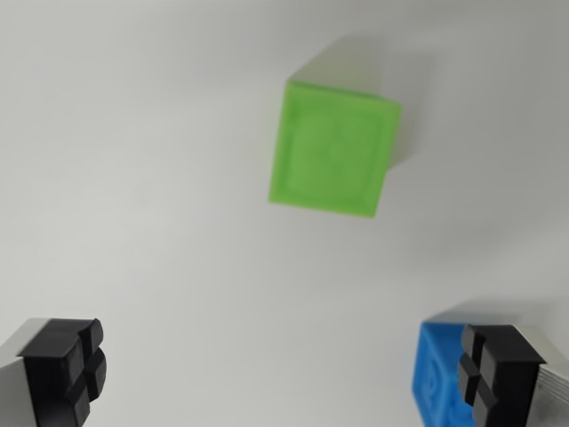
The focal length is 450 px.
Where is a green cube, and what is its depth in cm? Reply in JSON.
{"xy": [336, 133], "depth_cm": 20.7}
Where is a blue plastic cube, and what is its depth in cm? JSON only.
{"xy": [441, 405], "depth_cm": 25.5}
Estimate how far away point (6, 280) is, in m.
0.28
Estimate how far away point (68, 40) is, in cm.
24.3
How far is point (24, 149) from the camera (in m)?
0.26
